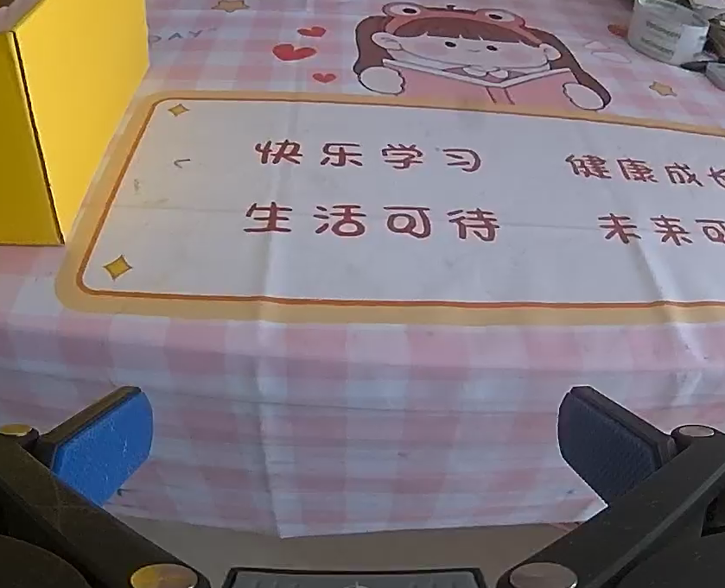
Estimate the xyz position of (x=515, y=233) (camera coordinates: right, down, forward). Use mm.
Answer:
(81, -31, 335)

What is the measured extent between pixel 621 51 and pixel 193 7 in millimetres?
404

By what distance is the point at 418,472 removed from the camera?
32.9 cm

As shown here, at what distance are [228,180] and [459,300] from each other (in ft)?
0.477

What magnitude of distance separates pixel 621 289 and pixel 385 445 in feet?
0.464

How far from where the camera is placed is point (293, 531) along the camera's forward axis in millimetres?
386

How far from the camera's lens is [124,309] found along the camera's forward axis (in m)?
0.277

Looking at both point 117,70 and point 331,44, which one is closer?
point 117,70

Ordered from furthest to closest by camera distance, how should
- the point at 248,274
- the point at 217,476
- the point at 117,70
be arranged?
the point at 117,70
the point at 217,476
the point at 248,274

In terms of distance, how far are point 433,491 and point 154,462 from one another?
0.152 metres

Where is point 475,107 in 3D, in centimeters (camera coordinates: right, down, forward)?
(8.0, -13.0, 43.5)

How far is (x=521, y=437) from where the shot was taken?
306 millimetres

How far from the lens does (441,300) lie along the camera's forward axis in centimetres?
29.7

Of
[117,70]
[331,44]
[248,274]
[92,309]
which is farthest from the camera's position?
[331,44]

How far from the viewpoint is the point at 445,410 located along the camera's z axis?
0.289 meters

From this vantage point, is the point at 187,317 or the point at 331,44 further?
the point at 331,44

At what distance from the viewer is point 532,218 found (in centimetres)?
34.6

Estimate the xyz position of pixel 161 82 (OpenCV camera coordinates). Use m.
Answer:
(-0.144, -0.149, 0.428)

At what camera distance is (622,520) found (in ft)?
0.211

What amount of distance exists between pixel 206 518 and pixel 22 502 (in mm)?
341

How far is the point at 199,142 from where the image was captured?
0.374m

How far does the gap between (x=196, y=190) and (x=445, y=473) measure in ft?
0.662

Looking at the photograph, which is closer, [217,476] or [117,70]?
[217,476]
